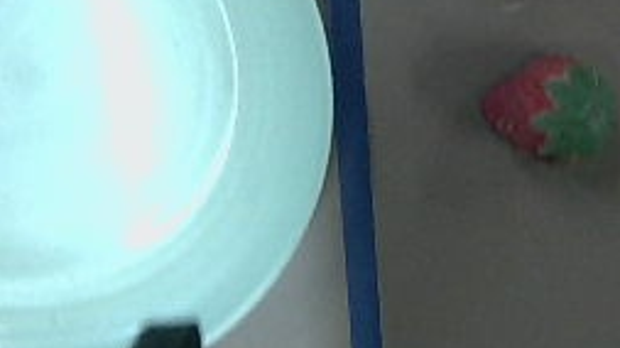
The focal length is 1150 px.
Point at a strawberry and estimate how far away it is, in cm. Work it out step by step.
Location: (555, 109)
Edges: (516, 71), (597, 152)
Size in the image = √((597 - 516)² + (152 - 71)²) = 115 px
True size ≈ 3.3 cm
Distance = focal length · true size / size in the image = 1150 · 3.3 / 115 = 33.0 cm
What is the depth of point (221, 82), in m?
0.336
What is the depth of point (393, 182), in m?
0.355
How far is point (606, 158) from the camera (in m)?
0.355
